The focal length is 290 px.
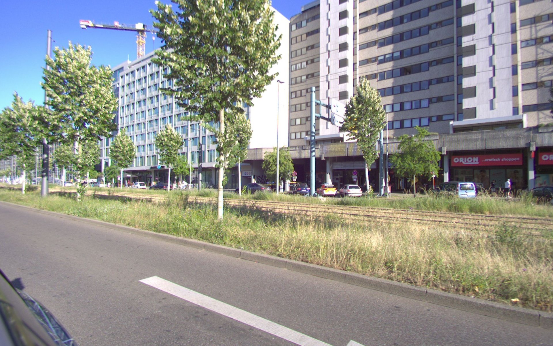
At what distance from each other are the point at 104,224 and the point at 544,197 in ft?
54.9

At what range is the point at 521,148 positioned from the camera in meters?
28.3

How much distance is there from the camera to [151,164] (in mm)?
69447

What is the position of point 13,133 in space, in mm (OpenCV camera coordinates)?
(-17234, -2471, 19109)

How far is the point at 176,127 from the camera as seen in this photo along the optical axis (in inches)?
2497

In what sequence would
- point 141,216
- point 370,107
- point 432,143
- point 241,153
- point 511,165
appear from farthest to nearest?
1. point 511,165
2. point 432,143
3. point 241,153
4. point 370,107
5. point 141,216

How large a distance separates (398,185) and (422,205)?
101 feet

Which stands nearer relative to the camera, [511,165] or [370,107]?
[370,107]

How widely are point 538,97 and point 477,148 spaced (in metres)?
15.9

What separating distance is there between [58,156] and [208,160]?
80.4 feet

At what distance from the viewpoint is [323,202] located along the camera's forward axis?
16.8 metres

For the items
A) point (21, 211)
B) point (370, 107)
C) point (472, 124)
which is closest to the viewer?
point (21, 211)

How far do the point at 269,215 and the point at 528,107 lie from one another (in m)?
43.5

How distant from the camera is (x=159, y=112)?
223 feet

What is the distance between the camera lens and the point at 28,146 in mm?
19977

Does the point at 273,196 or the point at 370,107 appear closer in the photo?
the point at 370,107

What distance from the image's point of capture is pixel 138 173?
253 ft

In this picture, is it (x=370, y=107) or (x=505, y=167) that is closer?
(x=370, y=107)

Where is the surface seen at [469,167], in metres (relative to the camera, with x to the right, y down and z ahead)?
(24.33, -0.49, 35.39)

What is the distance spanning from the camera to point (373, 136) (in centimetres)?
1723

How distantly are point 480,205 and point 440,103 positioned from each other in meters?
35.9

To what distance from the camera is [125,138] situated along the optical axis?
35182 millimetres

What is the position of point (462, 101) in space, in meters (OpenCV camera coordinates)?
(25.74, -9.31, 38.93)
